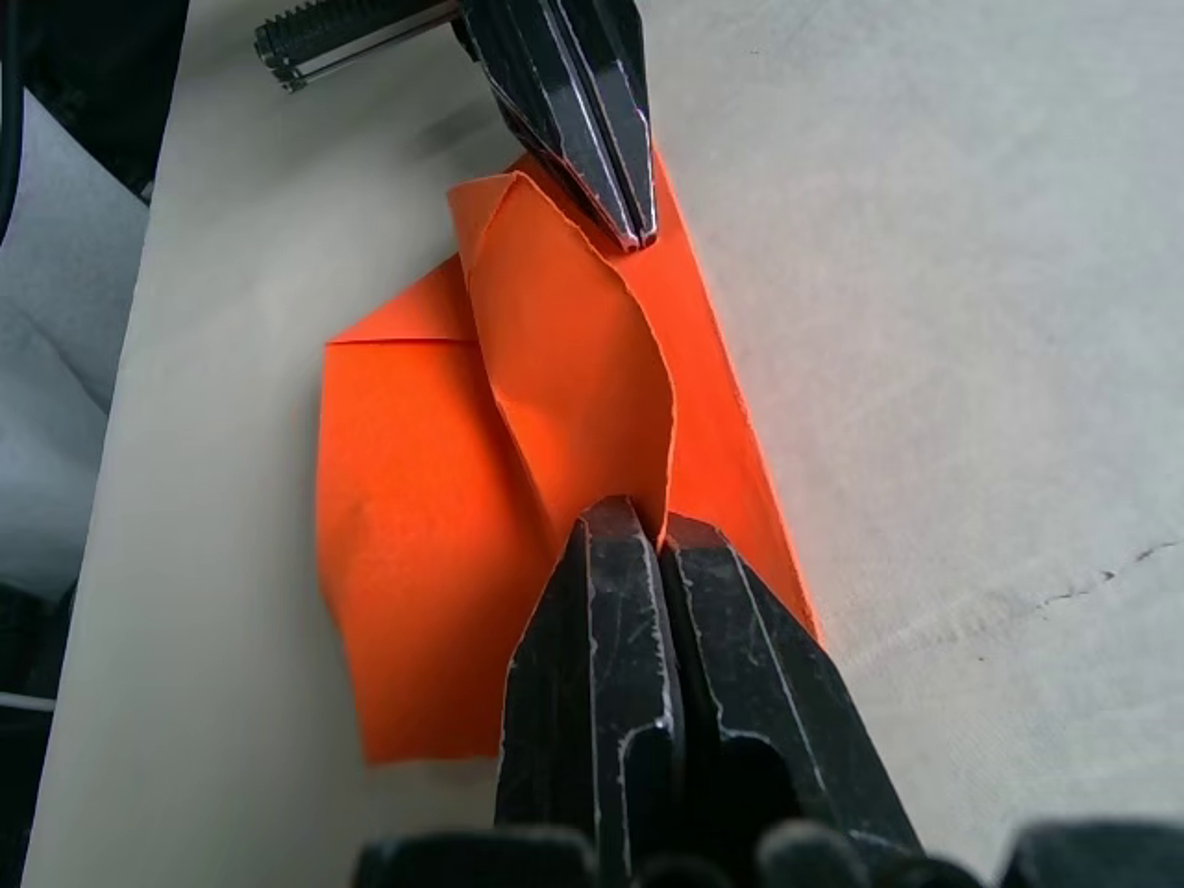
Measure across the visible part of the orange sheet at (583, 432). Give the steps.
Physical span ≈ 7.5 cm
Endpoints: (316, 521), (735, 383)
Span in the image = √((735 − 316)² + (521 − 383)²) = 441 px
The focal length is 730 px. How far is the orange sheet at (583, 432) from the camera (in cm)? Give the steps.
Depth = focal length × physical span ÷ span in the image = 730 × 7.5 ÷ 441 = 12.4 cm
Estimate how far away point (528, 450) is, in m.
0.12
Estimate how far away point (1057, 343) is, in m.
0.11
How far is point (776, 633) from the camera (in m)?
0.07
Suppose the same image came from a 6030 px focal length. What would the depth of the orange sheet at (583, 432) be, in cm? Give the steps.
Depth = focal length × physical span ÷ span in the image = 6030 × 7.5 ÷ 441 = 102.6 cm
